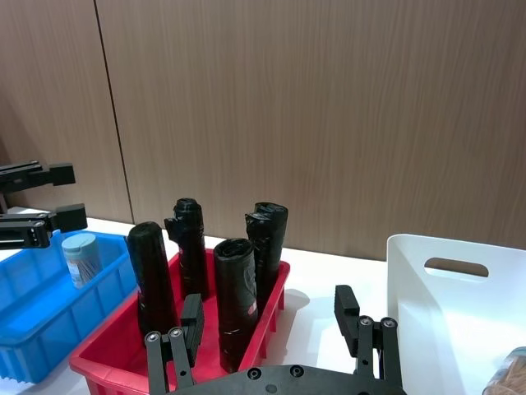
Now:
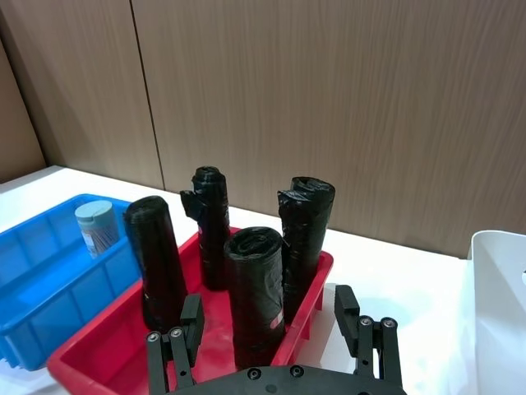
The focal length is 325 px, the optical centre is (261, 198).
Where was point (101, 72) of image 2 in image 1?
[74, 120]
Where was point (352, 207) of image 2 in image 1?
[302, 228]
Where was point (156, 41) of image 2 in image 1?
[129, 94]
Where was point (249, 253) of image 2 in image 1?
[232, 255]
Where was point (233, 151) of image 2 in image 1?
[198, 185]
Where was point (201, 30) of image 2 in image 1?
[170, 86]
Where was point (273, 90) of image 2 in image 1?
[232, 135]
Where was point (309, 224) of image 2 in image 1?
[270, 238]
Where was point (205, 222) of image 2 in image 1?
[186, 243]
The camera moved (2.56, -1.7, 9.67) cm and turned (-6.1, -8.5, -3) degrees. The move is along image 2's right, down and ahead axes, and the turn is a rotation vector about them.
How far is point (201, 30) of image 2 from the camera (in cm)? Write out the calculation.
Same point in image 1: (170, 86)
Lens distortion: small
Without the rotation = (170, 86) rotated by (6.1, 8.5, 3) degrees = (224, 46)
Shift in x = 224 - 201 = 23 px
Pixels from centre = 224 - 261 = -37 px
Depth = (focal length × move right - pixels from centre × move ahead) / shift = (325 × 2.56 - (-37) × 9.67) / 23 = (832 - (-357.79)) / 23 = 1189.79 / 23 = 51.7 cm
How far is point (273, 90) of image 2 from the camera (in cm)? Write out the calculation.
Same point in image 1: (232, 135)
Lens distortion: small
Without the rotation = (232, 135) rotated by (6.1, 8.5, 3) degrees = (285, 98)
Shift in x = 285 - 273 = 12 px
Pixels from centre = 285 - 261 = 24 px
Depth = (focal length × move right - pixels from centre × move ahead) / shift = (325 × 2.56 - 24 × 9.67) / 12 = (832 - 232.08) / 12 = 599.92 / 12 = 50.0 cm
